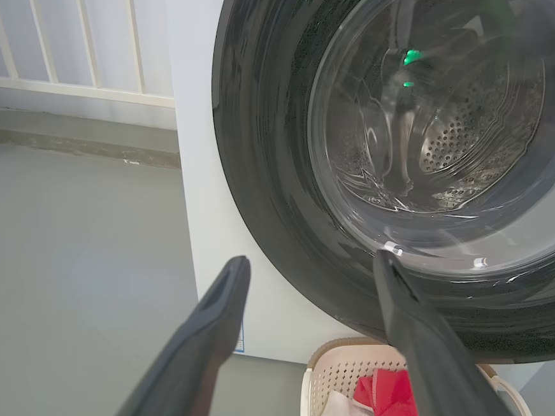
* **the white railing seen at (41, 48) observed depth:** 107.4 centimeters
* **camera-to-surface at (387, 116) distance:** 33.6 centimeters
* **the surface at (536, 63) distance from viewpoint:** 26.4 centimeters
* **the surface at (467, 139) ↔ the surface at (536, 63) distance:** 9.5 centimeters
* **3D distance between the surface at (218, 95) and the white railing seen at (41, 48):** 113.3 centimeters
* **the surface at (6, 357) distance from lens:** 53.8 centimeters
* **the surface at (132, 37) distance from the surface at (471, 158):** 104.5 centimeters
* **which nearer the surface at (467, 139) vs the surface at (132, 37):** the surface at (467, 139)
